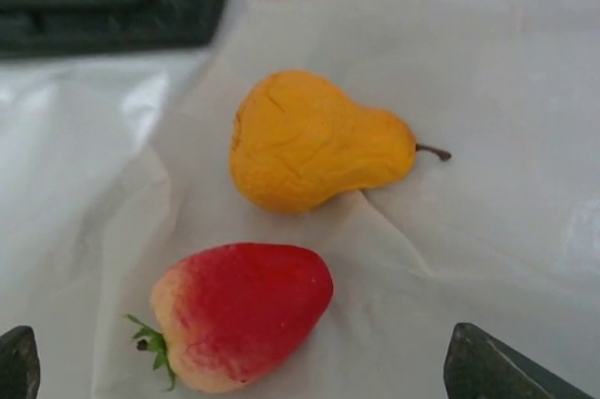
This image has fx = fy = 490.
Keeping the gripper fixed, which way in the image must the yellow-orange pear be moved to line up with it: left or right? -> Left
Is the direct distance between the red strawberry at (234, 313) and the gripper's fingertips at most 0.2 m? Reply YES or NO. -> YES
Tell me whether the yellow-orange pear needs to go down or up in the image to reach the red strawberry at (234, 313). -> Down
